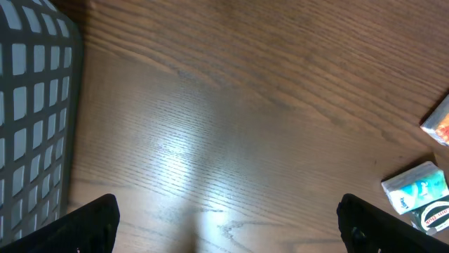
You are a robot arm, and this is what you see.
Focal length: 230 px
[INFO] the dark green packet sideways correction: Right by 31.4 cm
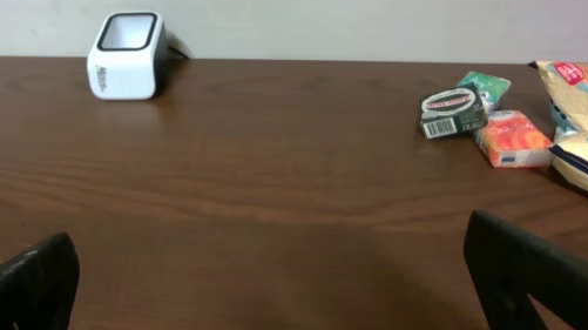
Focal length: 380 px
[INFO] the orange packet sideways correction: Right by 24.4 cm
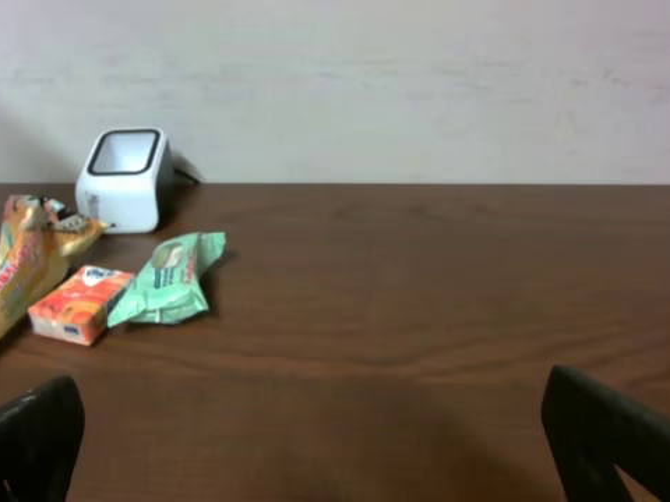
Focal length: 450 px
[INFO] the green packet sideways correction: Left by 11.1 cm
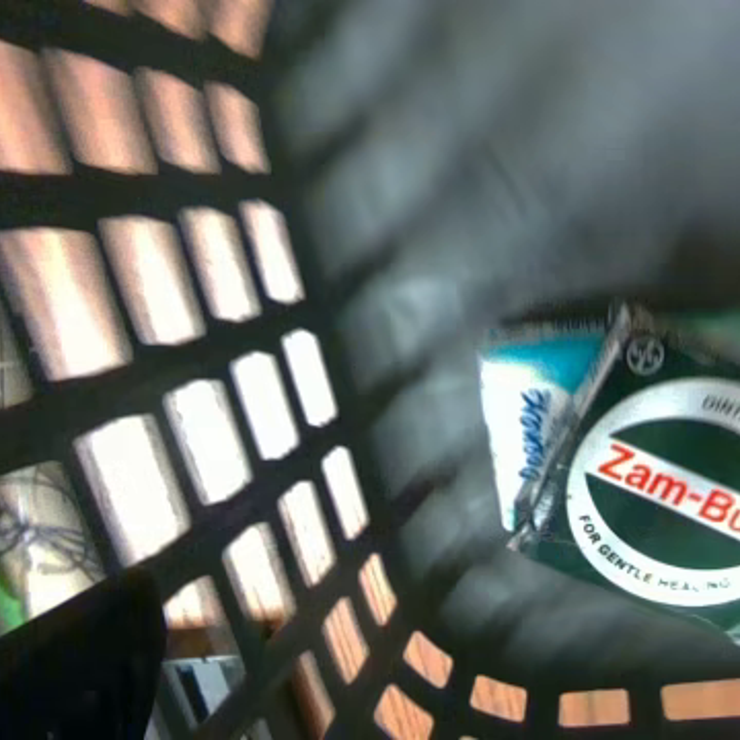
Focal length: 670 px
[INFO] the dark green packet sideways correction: Right by 5.5 cm
